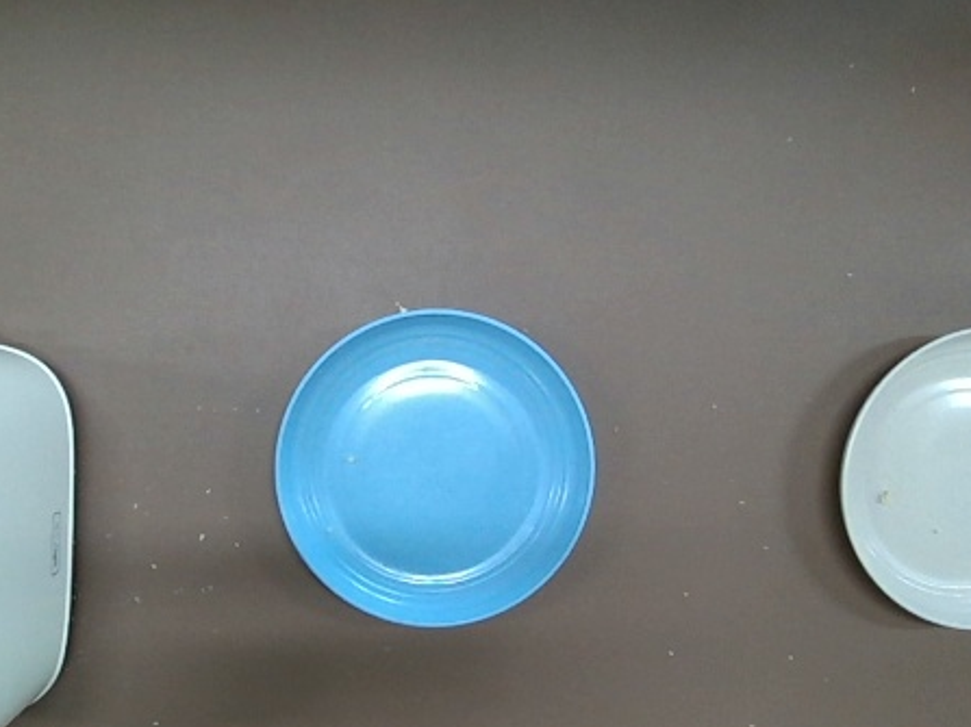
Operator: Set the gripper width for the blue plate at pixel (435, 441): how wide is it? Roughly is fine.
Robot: 8 in.
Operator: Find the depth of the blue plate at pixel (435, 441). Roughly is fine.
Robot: 21 in.
